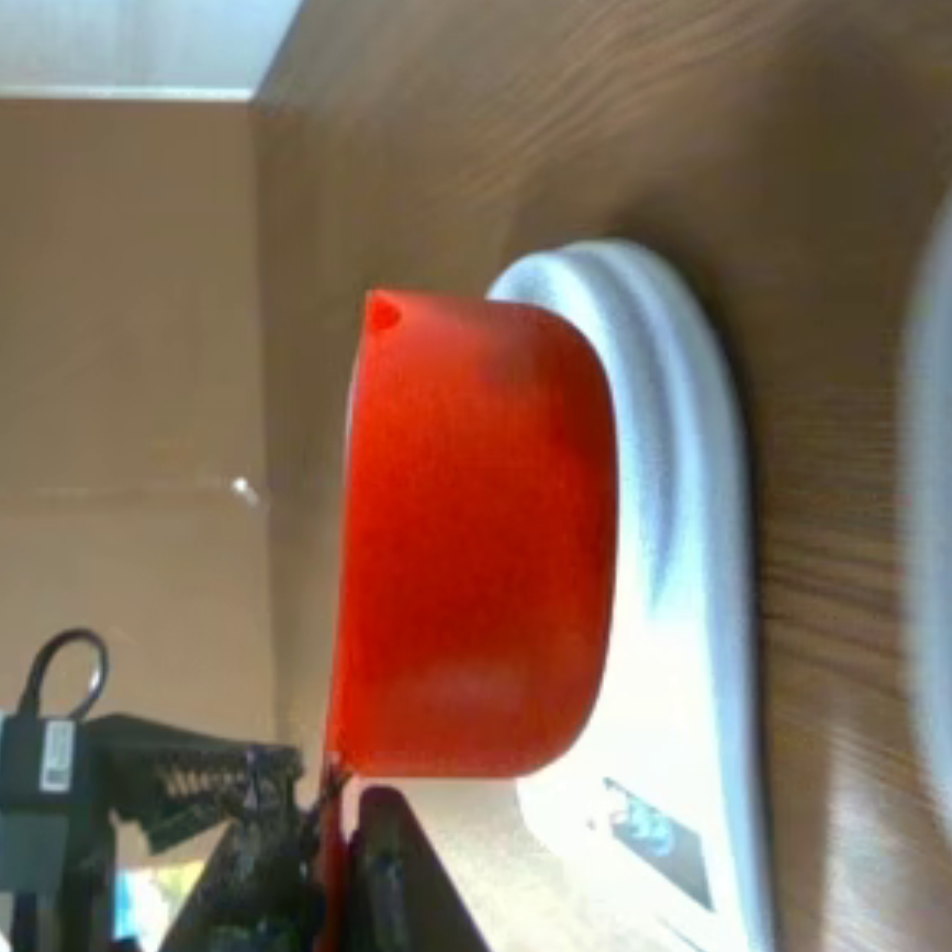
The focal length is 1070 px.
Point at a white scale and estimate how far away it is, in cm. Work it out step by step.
Position in the image: (640, 805)
Opposite edges: (609, 241), (649, 918)
Span in the image = sqrt((649 - 609)^2 + (918 - 241)^2) = 678 px
Real span ≈ 21.6 cm
Depth = focal length * real span / span in the image = 1070 * 21.6 / 678 = 34.1 cm
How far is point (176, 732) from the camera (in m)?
0.422
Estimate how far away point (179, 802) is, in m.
0.430
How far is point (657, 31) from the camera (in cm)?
34.6
